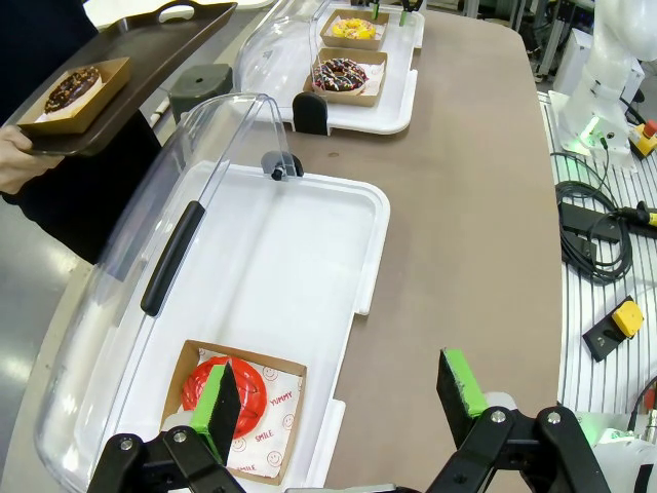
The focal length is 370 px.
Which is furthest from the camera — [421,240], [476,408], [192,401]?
[421,240]

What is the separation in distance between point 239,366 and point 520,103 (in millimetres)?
658

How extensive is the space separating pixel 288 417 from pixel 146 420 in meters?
0.176

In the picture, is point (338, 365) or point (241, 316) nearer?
point (338, 365)

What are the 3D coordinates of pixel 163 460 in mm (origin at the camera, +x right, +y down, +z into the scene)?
(-48, 62, 90)

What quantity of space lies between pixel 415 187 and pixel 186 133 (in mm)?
318

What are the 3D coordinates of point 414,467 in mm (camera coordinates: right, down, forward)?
(93, 231, 345)

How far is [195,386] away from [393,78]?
59.5cm

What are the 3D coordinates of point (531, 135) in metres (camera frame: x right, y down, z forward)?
(0.357, -0.205, 0.565)

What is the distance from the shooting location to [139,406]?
38.4cm

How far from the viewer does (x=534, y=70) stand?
6.167 ft

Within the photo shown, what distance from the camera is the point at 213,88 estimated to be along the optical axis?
146.3 cm

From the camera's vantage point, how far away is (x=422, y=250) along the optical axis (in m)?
0.470

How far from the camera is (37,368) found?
123.8 cm

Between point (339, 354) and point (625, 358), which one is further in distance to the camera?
point (625, 358)

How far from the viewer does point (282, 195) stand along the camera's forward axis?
51.4 cm

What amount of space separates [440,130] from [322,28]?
0.367m

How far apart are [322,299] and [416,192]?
20.6cm

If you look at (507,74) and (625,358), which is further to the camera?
(507,74)

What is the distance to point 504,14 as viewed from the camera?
72.56 inches

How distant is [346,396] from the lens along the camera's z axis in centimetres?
38.8

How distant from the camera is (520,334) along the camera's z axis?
16.01 inches

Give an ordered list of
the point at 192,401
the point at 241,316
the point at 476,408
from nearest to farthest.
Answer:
the point at 476,408
the point at 192,401
the point at 241,316
